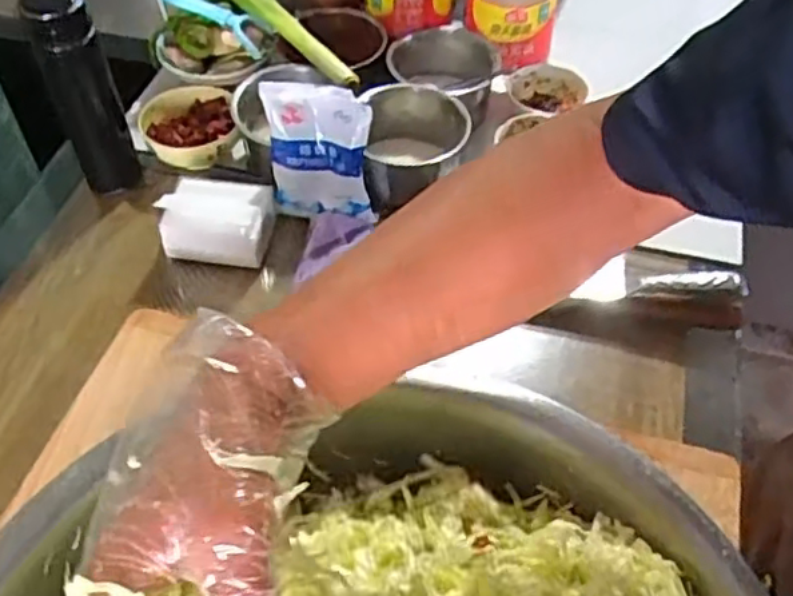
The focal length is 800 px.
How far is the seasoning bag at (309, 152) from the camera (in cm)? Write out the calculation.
Endpoints: (311, 83), (311, 217)
True span ≈ 14.0 cm
Span in the image = 217 − 83 = 134 px
Depth = focal length × true span ÷ span in the image = 800 × 14.0 ÷ 134 = 83.6 cm
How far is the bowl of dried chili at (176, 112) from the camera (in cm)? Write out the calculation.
Endpoints: (138, 129), (237, 130)
True span ≈ 11.4 cm
Span in the image = √((237 − 138)² + (130 − 129)²) = 99 px
Depth = focal length × true span ÷ span in the image = 800 × 11.4 ÷ 99 = 92.1 cm
